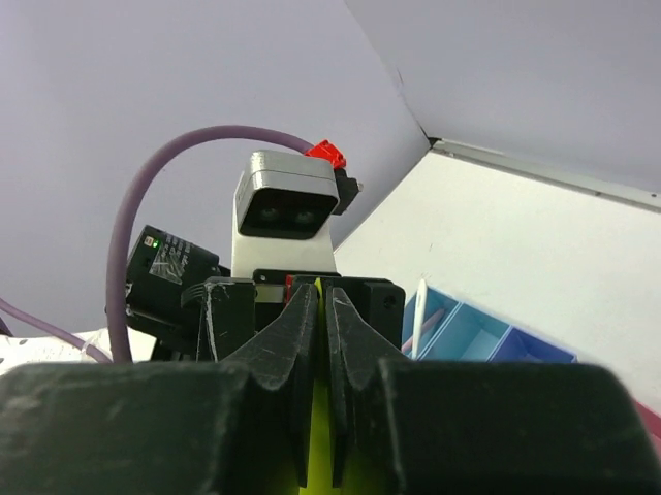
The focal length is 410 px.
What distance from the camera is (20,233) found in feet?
2.10

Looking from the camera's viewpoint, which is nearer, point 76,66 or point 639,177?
point 639,177

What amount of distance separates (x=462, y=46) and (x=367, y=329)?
0.64 m

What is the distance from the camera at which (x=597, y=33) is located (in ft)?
1.44

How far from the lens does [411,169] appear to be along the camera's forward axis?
923 mm

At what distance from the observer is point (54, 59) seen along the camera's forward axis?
1.903 ft

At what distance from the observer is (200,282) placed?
26.0 cm

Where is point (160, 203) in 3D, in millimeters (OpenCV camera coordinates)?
(-300, -76, 724)

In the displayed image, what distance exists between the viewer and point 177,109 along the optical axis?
2.236ft

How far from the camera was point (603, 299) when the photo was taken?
49.8 centimetres

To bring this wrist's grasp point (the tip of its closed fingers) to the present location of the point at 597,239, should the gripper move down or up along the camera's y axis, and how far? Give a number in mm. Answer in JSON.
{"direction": "up", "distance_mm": 27}

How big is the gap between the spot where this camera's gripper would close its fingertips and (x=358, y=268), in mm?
651

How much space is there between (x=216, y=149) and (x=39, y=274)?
0.36m

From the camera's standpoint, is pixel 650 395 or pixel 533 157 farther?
pixel 533 157

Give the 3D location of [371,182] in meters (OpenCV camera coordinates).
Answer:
(0.097, -0.145, 0.921)

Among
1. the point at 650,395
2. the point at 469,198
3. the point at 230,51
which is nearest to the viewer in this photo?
the point at 650,395

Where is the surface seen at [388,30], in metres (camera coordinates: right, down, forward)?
(0.108, -0.385, 0.720)

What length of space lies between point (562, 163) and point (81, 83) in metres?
0.77

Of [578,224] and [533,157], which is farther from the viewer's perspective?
[533,157]

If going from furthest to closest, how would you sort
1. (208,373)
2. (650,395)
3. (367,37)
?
(367,37)
(650,395)
(208,373)

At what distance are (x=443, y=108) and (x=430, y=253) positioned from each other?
0.980ft

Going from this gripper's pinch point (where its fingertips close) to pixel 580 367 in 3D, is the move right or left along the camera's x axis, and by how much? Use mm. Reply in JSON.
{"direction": "right", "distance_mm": 24}

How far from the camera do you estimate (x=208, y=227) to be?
78.2cm

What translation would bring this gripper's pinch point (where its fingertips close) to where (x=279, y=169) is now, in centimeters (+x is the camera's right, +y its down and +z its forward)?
(-1.9, -5.3, 3.2)

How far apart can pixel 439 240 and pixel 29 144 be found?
670 millimetres

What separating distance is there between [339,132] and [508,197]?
0.36m

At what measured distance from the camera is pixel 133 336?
0.33 metres
